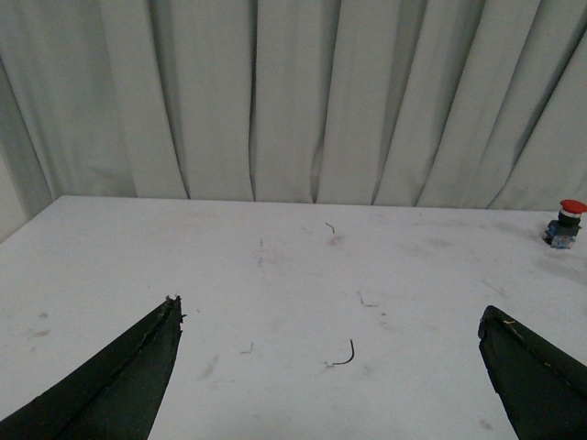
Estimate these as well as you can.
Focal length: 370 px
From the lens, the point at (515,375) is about 85 mm away.
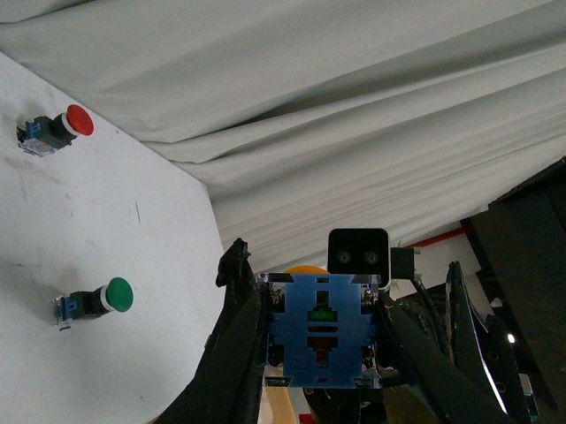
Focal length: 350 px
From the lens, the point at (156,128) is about 654 mm away.
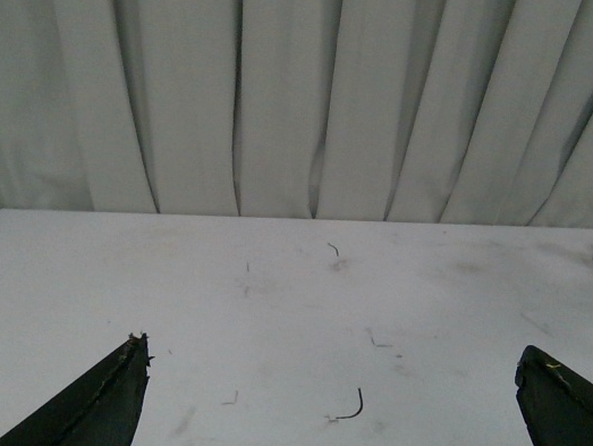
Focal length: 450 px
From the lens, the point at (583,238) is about 694 mm away.
